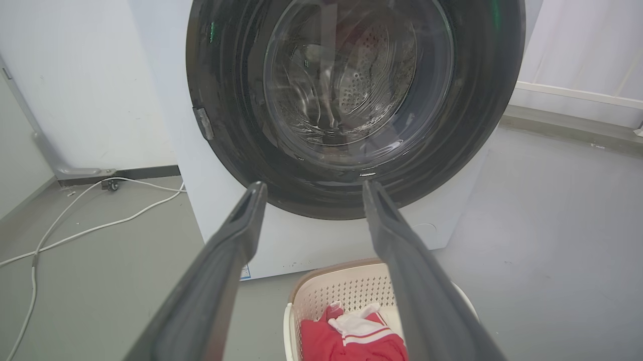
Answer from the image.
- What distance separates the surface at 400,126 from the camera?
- 47.4 cm.
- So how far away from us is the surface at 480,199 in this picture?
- 89.5 cm.
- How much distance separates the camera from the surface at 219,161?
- 41.0 cm.
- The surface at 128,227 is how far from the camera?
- 79.5 cm.
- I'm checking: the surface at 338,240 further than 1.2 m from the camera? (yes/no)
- No.
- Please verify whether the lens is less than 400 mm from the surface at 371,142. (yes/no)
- No.
